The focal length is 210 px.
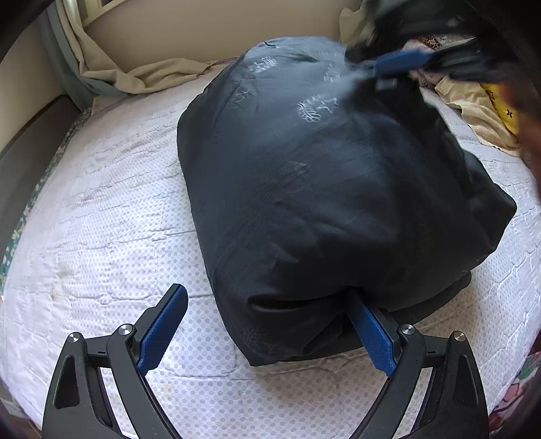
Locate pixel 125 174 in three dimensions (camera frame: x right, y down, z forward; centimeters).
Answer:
(-23.5, -9.2, 28.2)

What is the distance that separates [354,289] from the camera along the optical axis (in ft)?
0.30

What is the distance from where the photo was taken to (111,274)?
18.3 cm

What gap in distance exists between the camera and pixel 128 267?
0.19m

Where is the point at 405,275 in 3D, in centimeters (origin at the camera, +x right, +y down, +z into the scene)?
(6.5, 2.1, 8.1)

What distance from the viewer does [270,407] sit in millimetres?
114

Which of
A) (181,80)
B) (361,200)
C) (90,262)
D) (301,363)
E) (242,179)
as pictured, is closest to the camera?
(361,200)

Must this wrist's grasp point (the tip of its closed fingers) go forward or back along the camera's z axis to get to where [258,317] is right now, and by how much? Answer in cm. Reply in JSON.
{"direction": "back", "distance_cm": 4.7}

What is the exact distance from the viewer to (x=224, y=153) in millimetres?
121

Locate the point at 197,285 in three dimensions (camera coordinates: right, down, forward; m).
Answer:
(-0.062, 0.050, 0.175)

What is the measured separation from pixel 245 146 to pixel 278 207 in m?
0.04

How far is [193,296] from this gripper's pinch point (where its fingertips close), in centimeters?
7.9

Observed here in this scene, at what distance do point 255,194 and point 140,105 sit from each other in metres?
0.66

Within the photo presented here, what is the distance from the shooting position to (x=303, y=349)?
0.10 m

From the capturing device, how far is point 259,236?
0.09 meters

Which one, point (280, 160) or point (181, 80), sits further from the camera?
point (181, 80)

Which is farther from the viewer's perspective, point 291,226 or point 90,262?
point 90,262

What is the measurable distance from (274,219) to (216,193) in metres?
0.05

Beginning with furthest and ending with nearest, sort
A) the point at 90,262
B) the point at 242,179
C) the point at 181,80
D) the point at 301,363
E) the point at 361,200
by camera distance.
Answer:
the point at 181,80 → the point at 90,262 → the point at 301,363 → the point at 242,179 → the point at 361,200

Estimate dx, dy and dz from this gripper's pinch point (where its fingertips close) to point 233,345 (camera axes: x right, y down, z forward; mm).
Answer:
(-26, 56, 14)

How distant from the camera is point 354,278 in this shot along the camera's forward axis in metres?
0.08

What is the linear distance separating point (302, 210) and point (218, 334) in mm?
126

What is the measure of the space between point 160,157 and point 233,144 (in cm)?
24.3

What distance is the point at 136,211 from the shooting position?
231 mm

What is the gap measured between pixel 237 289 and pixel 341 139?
0.273ft

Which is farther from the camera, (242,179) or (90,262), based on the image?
(90,262)

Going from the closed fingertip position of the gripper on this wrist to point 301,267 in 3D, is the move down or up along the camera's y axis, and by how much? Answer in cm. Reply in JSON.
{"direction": "up", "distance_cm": 2.0}
